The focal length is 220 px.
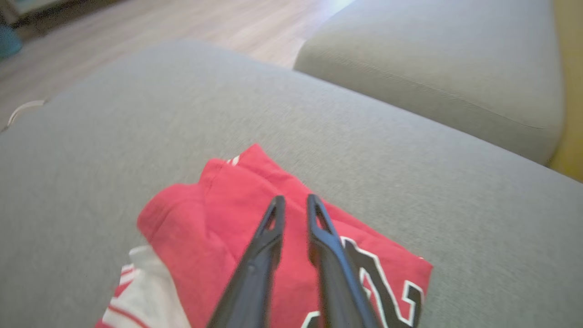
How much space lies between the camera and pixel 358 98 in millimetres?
355

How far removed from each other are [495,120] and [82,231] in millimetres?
639

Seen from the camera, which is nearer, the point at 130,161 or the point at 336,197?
the point at 336,197

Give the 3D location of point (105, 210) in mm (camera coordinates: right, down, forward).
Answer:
(-222, 34, 262)

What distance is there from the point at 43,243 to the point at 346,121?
412 mm

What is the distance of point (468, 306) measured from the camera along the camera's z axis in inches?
6.61

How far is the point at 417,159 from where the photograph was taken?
0.262 meters

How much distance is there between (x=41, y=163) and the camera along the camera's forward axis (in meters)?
0.321

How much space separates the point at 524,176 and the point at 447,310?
19.1 centimetres

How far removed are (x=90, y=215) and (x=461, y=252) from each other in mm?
397

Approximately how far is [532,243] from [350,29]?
543mm

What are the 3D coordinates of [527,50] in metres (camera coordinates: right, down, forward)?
(0.495, -0.276, 0.438)

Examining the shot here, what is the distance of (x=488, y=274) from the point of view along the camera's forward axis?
0.179 metres

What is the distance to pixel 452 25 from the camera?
0.505 m

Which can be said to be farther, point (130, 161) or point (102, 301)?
point (130, 161)

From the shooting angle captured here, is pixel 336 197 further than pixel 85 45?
No

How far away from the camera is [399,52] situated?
1.512 ft

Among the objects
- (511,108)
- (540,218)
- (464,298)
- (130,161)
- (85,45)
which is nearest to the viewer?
(464,298)

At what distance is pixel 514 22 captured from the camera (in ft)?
1.685

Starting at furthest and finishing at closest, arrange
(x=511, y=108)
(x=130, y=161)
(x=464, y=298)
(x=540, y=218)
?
(x=511, y=108) → (x=130, y=161) → (x=540, y=218) → (x=464, y=298)

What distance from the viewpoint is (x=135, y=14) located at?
1928 millimetres

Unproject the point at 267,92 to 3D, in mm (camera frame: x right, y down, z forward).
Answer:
(-41, -151, 377)

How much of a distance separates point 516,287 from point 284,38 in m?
1.546
